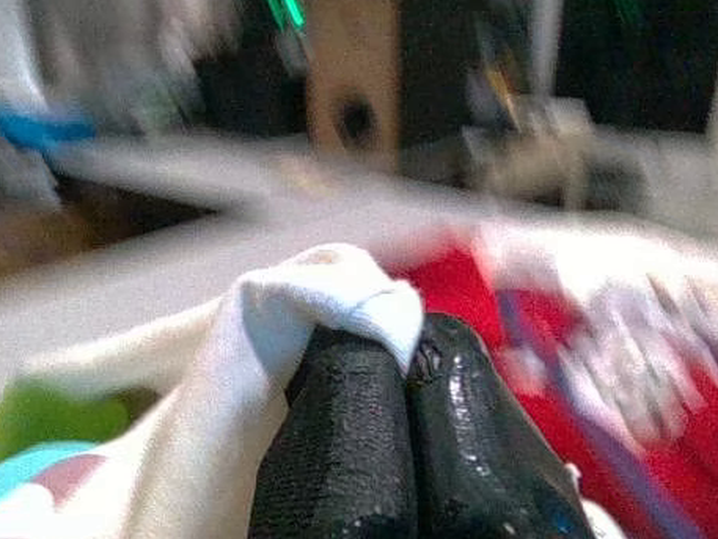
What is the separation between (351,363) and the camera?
0.240 feet

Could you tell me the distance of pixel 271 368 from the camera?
84 millimetres

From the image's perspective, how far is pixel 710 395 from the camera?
1.214 feet

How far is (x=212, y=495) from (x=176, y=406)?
14 mm

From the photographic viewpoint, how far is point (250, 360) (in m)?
0.08

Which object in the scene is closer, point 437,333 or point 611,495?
point 437,333

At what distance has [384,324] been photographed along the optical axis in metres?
0.08

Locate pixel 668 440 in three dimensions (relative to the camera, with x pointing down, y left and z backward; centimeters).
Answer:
(9.2, -16.5, -34.5)

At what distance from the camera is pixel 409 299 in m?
0.09

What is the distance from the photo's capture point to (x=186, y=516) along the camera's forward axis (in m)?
0.08

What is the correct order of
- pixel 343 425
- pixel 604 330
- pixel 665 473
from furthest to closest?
pixel 604 330 → pixel 665 473 → pixel 343 425

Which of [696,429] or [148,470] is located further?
[696,429]

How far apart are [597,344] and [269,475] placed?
1.709ft

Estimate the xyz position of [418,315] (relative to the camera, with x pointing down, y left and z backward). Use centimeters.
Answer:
(0.6, -0.8, -8.6)

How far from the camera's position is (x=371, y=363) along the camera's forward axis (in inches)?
2.93

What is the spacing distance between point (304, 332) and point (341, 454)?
24 mm
